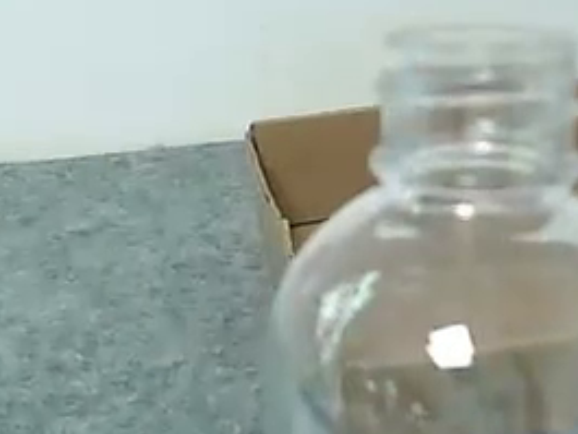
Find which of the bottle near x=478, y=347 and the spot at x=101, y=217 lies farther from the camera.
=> the spot at x=101, y=217
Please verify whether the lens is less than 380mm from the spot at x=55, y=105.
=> no
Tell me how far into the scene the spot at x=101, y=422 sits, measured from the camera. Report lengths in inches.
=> 14.7in
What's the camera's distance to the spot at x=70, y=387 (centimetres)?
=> 39.4cm
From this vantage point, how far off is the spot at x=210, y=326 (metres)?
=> 0.418m
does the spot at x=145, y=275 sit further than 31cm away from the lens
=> yes
